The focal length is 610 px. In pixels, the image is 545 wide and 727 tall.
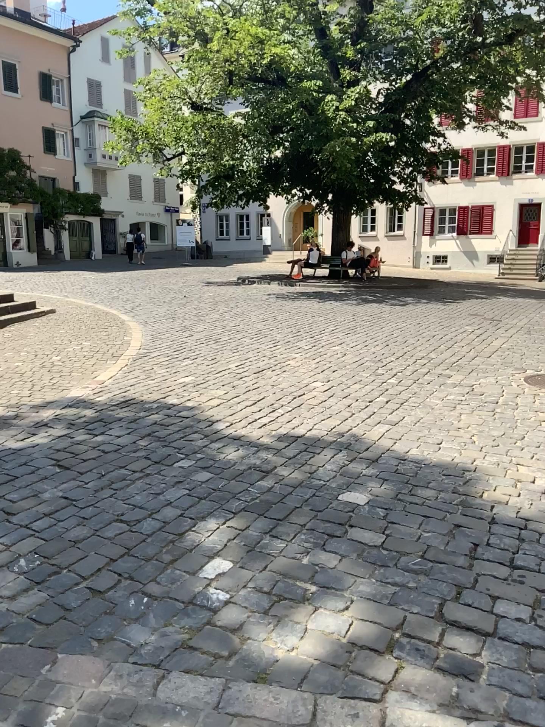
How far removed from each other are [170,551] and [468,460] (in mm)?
2116

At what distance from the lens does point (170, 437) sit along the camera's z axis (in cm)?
450

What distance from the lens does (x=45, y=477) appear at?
3.77 metres

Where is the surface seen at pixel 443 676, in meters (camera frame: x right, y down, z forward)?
(0.59, 1.09, 2.10)

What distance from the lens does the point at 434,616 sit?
94.9 inches

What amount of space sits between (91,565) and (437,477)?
2101 mm

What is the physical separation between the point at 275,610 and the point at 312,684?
0.43 metres

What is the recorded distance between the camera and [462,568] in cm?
275

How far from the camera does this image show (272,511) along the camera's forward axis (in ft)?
10.9

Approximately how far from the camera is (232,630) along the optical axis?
2.32 metres

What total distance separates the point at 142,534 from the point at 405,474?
5.50ft

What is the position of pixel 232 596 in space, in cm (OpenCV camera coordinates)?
(-17, 99, 255)

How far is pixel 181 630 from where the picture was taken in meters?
2.33

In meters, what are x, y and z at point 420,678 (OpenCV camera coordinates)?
(0.50, 1.09, 2.08)

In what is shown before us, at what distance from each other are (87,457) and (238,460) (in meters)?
1.03

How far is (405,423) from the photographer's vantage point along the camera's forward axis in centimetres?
475

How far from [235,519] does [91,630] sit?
1034 millimetres

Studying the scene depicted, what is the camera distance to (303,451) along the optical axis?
419 cm
